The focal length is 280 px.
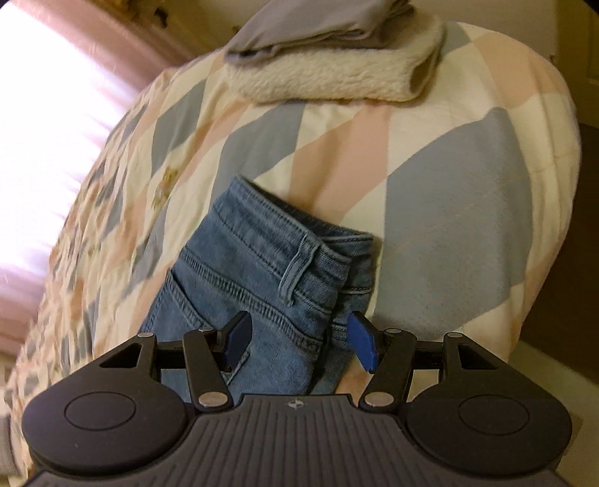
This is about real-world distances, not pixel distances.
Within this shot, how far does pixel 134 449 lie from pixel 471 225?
19.4cm

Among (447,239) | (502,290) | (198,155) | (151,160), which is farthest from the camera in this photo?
(151,160)

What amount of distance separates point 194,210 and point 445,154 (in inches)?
12.54

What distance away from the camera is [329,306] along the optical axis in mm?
176

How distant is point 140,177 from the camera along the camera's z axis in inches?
20.33

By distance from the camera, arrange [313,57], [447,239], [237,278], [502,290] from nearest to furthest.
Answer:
[502,290] < [447,239] < [237,278] < [313,57]

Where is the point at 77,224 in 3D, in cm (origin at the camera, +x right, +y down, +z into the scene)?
(-83.0, -10.4, 81.7)

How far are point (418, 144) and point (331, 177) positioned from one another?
0.306 feet

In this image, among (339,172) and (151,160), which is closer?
(339,172)

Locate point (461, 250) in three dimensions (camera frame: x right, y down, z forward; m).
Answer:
(0.105, -0.001, 0.155)

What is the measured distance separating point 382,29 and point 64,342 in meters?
0.956

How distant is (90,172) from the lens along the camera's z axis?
0.975m

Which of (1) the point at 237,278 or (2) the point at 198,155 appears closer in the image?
(1) the point at 237,278

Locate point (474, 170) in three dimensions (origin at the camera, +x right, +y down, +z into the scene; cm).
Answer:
(12.7, -5.8, 16.3)

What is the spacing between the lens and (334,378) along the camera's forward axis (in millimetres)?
174

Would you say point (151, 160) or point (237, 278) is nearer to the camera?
point (237, 278)

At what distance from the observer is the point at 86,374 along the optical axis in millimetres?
54

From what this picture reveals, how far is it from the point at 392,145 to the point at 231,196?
5.77 inches

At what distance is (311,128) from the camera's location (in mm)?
309

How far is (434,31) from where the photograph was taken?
9.46 inches

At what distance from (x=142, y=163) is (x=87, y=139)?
1.432 meters

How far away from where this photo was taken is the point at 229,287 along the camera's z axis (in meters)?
0.217

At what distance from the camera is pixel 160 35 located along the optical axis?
127.8cm
